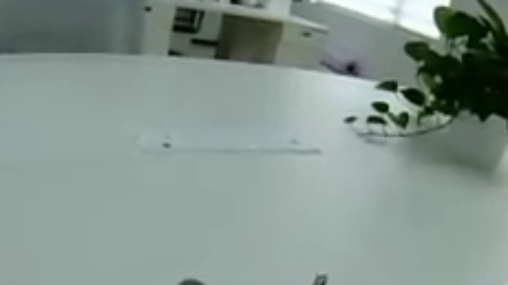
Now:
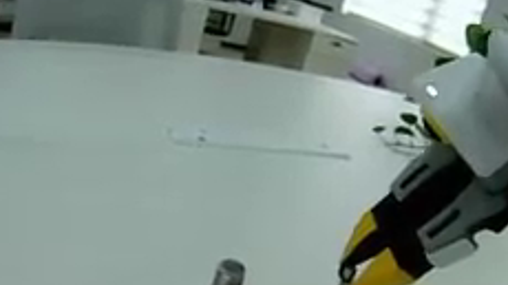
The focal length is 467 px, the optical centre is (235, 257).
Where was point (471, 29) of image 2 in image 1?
[440, 12]
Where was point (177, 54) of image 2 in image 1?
[143, 57]
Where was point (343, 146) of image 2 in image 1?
[314, 141]
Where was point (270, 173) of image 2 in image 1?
[238, 176]
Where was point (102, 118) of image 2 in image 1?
[66, 132]
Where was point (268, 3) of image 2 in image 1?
out of view
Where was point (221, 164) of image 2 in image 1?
[188, 171]
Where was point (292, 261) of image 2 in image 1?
[263, 269]
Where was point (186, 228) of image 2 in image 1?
[152, 243]
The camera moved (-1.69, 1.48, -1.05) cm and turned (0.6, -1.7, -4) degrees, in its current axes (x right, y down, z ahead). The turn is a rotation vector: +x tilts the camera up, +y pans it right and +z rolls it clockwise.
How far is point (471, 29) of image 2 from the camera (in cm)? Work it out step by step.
Match in image 1: (440, 12)
Lens distortion: too large to triangulate
Depth by eye ≈ 88.3 cm
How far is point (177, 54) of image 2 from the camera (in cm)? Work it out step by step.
Match in image 1: (143, 57)
Lens distortion: too large to triangulate
Depth by eye ≈ 113.3 cm
